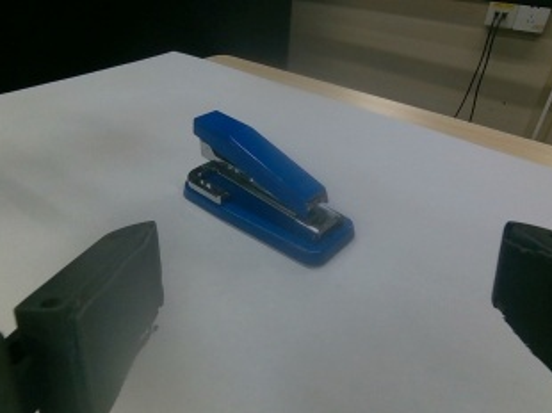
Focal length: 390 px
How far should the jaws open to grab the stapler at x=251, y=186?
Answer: 6 cm
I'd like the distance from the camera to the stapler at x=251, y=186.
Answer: 27 cm
